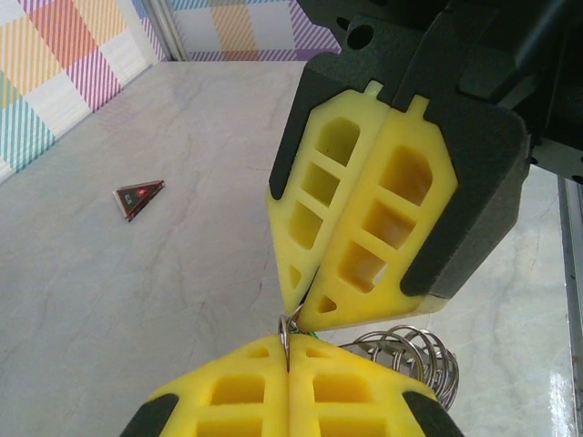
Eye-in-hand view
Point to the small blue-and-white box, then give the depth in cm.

There isn't a small blue-and-white box in this view.

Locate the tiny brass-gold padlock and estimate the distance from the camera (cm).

There isn't a tiny brass-gold padlock in this view.

